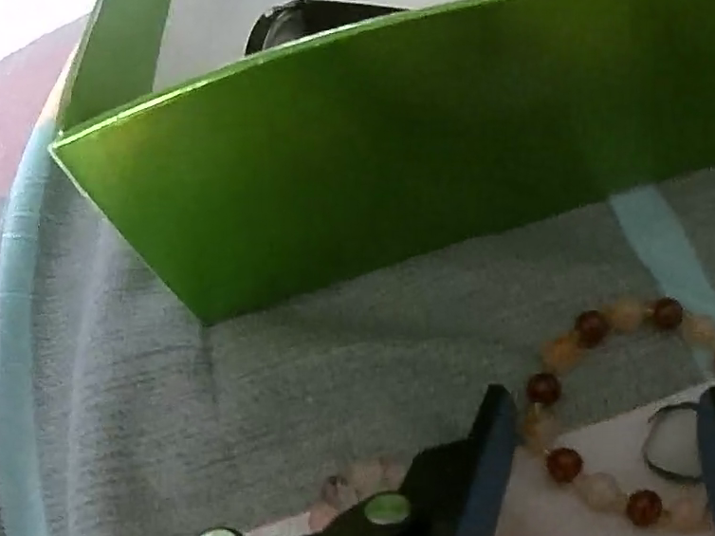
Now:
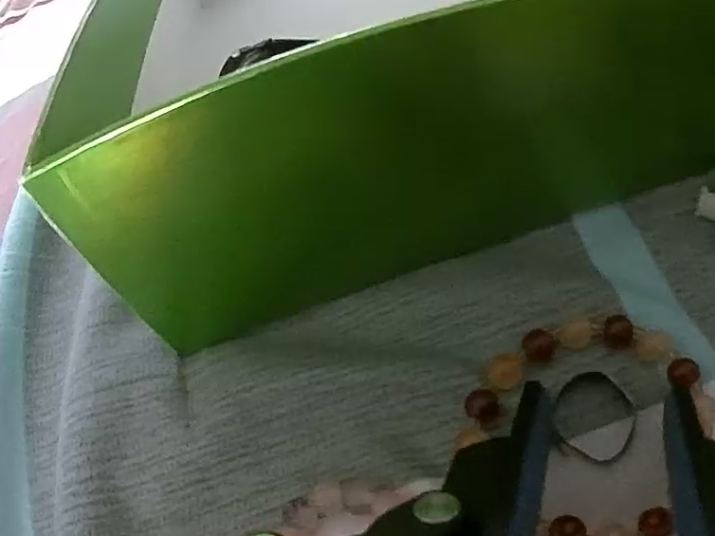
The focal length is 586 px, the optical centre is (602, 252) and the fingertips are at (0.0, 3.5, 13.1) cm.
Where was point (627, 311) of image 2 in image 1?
[670, 295]
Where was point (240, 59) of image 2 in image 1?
[271, 19]
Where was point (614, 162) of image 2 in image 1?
[652, 146]
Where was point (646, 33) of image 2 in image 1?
[685, 29]
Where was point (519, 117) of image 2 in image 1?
[556, 101]
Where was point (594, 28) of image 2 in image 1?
[634, 22]
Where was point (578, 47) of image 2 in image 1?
[619, 39]
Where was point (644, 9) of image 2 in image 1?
[684, 7]
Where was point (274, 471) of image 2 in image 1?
[299, 450]
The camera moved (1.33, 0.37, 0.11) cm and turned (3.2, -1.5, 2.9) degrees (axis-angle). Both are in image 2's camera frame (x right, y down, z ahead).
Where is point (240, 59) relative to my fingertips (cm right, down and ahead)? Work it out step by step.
In image 1: (271, 19)
Lens distortion: too large to triangulate
Estimated depth ≈ 14.8 cm
Right of the camera ≈ -11.2 cm
Down from the camera ≈ -5.9 cm
From the fingertips = (right, down, depth) - fingertips = (-11.2, -5.9, 14.8) - (0.0, 3.5, 13.1) = (-11.2, -9.4, 1.7) cm
Between the fingers? no
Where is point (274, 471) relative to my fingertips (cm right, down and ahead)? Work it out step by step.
In image 1: (299, 450)
Lens distortion: too large to triangulate
Estimated depth ≈ 11.2 cm
Right of the camera ≈ -7.5 cm
Down from the camera ≈ 5.0 cm
From the fingertips = (right, down, depth) - fingertips = (-7.5, 5.0, 11.2) - (0.0, 3.5, 13.1) = (-7.5, 1.5, -1.9) cm
Between the fingers? no
